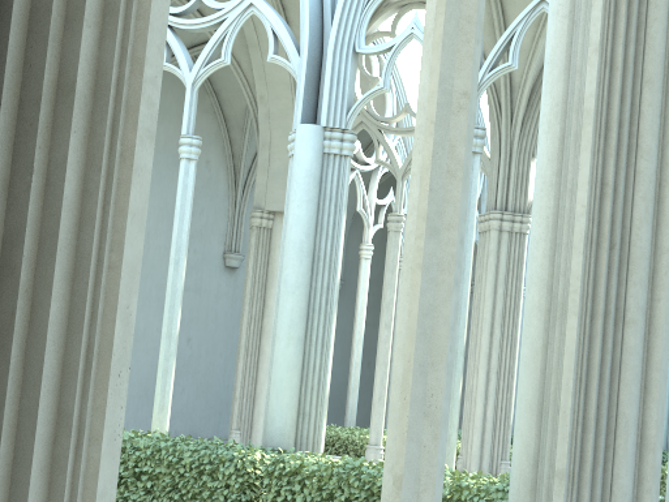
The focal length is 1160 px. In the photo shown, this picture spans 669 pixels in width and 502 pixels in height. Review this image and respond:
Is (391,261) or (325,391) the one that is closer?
(325,391)

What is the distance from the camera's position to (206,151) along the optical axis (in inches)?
901

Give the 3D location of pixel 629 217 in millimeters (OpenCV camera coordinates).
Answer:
(1263, -146, 4904)

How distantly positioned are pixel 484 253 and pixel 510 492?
412 inches

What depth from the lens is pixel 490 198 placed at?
1558 centimetres

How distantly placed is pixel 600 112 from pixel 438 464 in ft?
6.59

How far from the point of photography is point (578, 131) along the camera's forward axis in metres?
4.95

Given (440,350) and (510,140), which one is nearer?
(440,350)

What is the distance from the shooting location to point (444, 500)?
30.0 feet

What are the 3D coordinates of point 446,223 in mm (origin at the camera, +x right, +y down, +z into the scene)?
(354, -86, 3634)

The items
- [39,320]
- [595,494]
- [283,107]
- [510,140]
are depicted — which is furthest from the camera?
[283,107]

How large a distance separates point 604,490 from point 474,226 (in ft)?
19.5

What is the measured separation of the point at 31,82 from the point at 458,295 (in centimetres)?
193

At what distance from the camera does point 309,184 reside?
37.0ft

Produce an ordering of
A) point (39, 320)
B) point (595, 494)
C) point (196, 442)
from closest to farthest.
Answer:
point (39, 320)
point (595, 494)
point (196, 442)

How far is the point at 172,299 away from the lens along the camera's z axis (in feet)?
40.2

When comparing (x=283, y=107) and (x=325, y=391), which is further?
(x=283, y=107)

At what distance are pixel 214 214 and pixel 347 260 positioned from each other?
5167 millimetres

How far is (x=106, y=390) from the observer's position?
1937 millimetres

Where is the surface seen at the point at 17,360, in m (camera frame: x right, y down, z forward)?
(-0.52, 0.18, 1.93)

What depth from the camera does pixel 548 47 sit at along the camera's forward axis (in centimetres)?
531

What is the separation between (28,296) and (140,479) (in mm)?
9354

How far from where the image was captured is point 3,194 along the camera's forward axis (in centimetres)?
197
